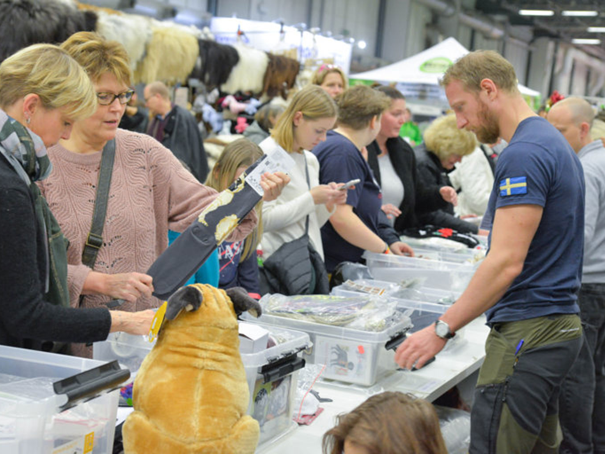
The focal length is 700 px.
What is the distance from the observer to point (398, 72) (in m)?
8.01

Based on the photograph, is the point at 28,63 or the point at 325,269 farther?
the point at 325,269

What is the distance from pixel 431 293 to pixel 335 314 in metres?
0.76

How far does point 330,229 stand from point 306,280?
50 centimetres

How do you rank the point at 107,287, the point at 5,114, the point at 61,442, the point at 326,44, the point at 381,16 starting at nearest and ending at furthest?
the point at 61,442
the point at 5,114
the point at 107,287
the point at 326,44
the point at 381,16

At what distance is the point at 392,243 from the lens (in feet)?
10.9

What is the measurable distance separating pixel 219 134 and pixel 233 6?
12.5 feet

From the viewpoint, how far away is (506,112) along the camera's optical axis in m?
1.90

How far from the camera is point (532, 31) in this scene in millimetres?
18761

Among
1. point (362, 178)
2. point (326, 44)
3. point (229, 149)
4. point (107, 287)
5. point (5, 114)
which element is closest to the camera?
point (5, 114)

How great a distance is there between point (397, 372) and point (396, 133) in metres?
1.67

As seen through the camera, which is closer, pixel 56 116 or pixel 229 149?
pixel 56 116

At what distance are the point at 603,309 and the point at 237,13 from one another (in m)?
7.27

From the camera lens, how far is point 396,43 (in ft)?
42.8

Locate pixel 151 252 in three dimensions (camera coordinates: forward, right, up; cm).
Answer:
(188, -40, -7)

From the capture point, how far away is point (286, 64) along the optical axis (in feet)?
20.9

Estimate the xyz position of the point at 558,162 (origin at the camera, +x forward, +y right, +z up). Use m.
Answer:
(1.79, 0.65, 0.16)

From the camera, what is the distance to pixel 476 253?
11.0 feet

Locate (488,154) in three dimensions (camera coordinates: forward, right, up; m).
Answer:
(5.50, 1.45, 0.57)

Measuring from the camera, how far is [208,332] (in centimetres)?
118

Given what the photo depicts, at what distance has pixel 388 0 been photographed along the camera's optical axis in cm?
1309

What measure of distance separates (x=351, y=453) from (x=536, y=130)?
3.51ft

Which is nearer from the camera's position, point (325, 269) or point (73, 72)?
point (73, 72)
